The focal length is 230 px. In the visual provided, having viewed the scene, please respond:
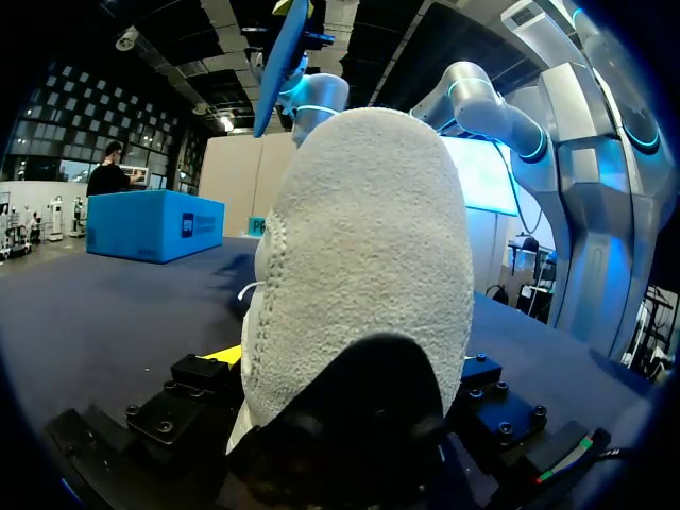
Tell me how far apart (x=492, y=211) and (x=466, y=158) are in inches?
20.03

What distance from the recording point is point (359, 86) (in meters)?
4.09

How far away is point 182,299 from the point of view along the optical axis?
8.37 inches

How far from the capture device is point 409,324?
0.205ft

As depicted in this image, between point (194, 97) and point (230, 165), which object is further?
point (194, 97)

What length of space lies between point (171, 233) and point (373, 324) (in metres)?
0.46

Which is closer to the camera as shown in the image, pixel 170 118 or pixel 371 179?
pixel 371 179

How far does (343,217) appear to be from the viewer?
7.0 cm

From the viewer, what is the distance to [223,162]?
223.3 centimetres

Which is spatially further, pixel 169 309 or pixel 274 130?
pixel 274 130

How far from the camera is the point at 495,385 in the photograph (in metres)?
0.07

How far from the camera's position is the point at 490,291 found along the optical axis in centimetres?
226.6

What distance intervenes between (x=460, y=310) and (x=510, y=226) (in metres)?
3.19

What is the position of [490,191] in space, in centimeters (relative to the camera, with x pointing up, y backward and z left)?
(56.9, -149.3, -126.5)

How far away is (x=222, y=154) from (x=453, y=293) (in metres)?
2.88

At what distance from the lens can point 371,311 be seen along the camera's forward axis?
0.207ft

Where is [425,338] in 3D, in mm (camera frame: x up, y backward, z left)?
(-24, -62, -27)

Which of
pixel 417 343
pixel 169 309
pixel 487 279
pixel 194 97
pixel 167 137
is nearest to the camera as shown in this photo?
pixel 417 343

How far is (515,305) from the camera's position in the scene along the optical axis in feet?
6.62

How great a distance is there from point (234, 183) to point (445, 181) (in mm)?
2657

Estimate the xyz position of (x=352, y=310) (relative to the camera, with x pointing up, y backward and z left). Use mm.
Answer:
(-15, -64, -4)

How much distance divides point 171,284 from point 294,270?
0.28 m

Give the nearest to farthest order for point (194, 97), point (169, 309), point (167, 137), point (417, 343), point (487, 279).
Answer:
point (417, 343)
point (169, 309)
point (487, 279)
point (194, 97)
point (167, 137)
